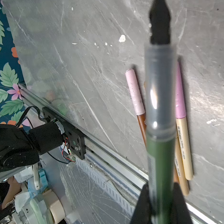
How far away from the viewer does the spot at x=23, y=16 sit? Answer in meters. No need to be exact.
0.46 meters.
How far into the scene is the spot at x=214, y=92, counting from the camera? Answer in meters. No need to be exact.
0.14 meters.
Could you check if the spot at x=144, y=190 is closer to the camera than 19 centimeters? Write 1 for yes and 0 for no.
1
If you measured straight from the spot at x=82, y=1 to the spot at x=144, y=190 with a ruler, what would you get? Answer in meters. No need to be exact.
0.26 meters.
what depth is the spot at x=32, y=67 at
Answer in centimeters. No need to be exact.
53 centimeters.
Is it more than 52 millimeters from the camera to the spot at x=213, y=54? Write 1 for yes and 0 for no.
1
